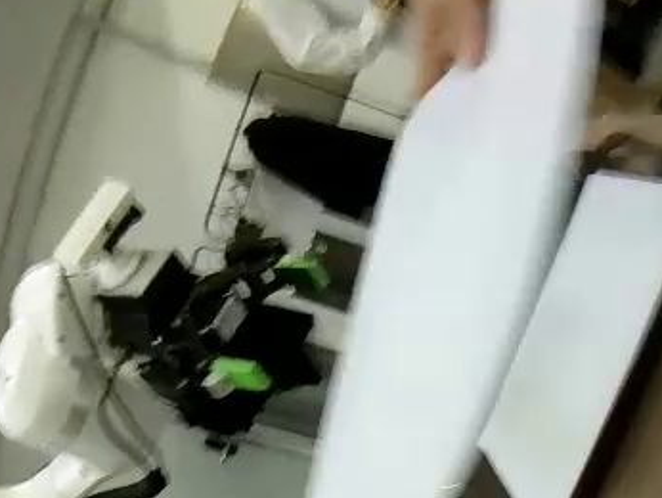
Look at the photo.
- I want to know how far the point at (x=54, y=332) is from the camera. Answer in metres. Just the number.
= 0.5
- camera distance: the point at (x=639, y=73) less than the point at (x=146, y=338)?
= Nope.
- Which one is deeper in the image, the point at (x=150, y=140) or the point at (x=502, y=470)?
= point at (x=150, y=140)
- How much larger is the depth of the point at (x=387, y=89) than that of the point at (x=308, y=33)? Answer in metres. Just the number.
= 2.4
